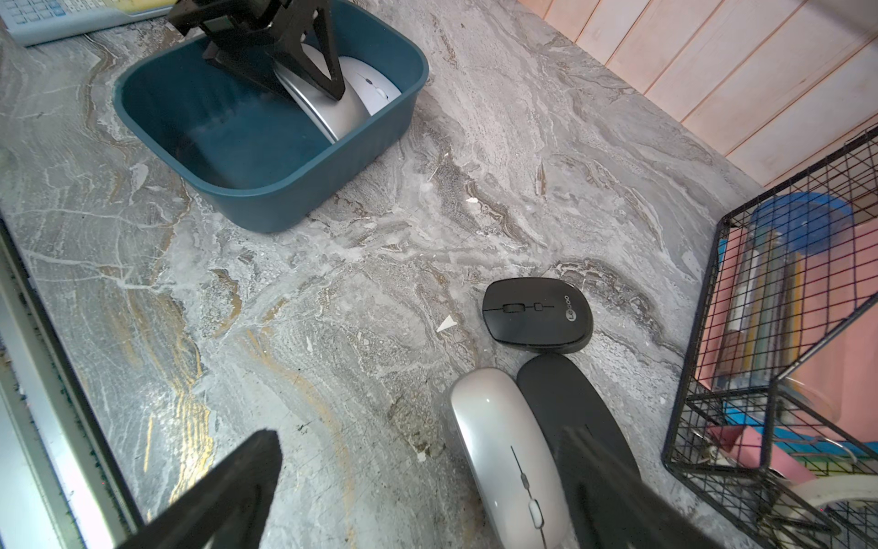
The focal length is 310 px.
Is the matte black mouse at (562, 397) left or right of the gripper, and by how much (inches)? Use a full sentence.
Taken left-right from the claw, the matte black mouse at (562, 397) is located 4.2 in to the right.
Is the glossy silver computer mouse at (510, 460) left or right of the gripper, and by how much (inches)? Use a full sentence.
Taken left-right from the claw, the glossy silver computer mouse at (510, 460) is located 2.3 in to the right.
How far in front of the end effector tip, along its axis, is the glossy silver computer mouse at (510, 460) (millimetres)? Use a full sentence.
Measured along the approach axis, the fingertips are short of the glossy silver computer mouse at (510, 460) by 67 mm.
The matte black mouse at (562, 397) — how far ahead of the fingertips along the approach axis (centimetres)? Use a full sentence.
Looking down the gripper's axis, the fingertips are behind the matte black mouse at (562, 397) by 10.7 cm.
